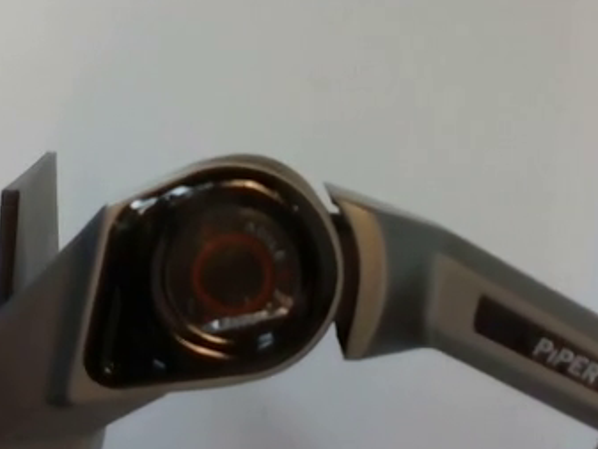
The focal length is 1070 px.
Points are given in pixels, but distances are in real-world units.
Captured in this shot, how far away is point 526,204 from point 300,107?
300 millimetres

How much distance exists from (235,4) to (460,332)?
101.3 cm

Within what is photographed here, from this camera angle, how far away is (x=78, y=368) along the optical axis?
0.309 metres

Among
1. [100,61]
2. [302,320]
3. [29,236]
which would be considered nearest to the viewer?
[302,320]

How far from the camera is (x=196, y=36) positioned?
128.4 centimetres

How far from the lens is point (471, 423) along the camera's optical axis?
52.36 inches

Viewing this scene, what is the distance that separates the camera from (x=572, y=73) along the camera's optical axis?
1324mm

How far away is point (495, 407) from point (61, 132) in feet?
2.044

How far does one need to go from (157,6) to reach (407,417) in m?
0.583

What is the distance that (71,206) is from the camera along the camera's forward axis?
1.280 metres

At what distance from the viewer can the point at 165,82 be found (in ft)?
4.214

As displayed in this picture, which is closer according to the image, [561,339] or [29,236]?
[561,339]

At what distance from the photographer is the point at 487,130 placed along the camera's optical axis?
1323 millimetres

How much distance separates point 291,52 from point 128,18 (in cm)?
19.9

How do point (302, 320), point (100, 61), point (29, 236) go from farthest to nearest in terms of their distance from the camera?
1. point (100, 61)
2. point (29, 236)
3. point (302, 320)

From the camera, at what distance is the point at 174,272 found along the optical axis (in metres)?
0.303

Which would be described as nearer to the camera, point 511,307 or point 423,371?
point 511,307

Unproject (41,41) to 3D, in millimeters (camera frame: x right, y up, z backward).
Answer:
(-305, 217, -1267)

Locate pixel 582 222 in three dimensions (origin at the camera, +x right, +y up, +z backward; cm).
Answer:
(34.6, 0.2, -134.0)

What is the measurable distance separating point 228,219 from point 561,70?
1.090 meters

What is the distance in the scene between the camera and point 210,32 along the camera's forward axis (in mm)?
1285

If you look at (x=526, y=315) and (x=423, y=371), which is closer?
(x=526, y=315)

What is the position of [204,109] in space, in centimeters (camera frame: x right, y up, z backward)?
(-11.3, 13.9, -129.1)
